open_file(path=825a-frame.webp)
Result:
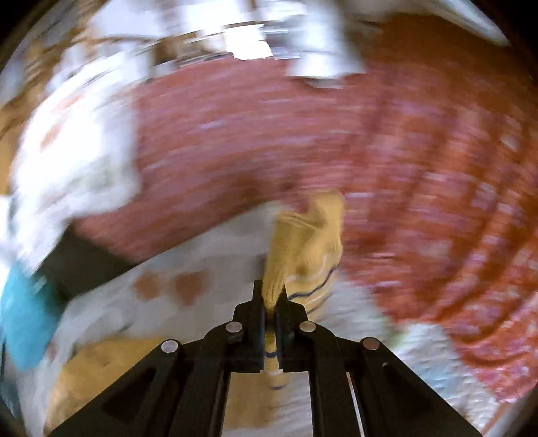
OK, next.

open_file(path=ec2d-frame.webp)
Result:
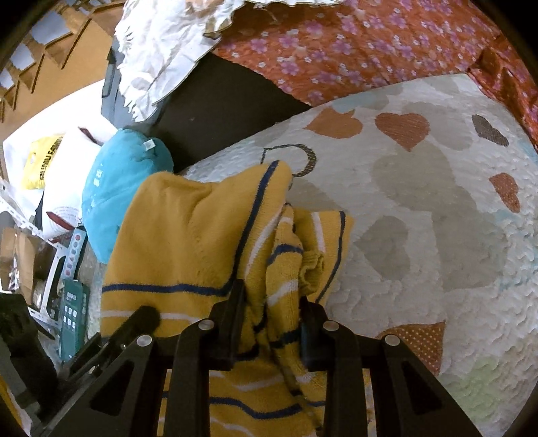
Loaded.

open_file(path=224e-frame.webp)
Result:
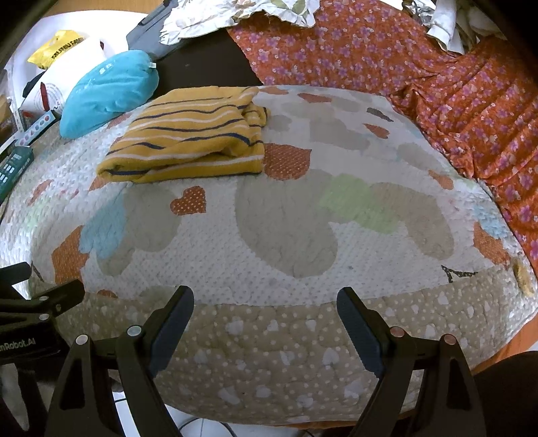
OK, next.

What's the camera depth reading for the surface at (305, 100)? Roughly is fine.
approximately 0.42 m

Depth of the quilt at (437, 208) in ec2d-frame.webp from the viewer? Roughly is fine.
approximately 0.18 m

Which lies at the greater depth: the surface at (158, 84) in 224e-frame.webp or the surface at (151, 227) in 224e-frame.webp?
the surface at (158, 84) in 224e-frame.webp

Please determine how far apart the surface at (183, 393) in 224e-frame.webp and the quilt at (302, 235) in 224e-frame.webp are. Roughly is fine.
approximately 0.17 m

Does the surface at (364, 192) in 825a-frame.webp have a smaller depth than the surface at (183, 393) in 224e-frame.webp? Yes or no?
no

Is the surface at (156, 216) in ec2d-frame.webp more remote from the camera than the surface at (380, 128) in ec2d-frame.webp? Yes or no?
no

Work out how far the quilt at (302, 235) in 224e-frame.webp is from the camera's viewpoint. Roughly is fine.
approximately 0.18 m

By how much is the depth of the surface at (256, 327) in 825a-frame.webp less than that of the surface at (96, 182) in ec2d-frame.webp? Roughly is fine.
0.31 m

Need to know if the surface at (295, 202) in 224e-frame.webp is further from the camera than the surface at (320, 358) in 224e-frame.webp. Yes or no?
yes

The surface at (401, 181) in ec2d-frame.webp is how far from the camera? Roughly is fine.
approximately 0.21 m

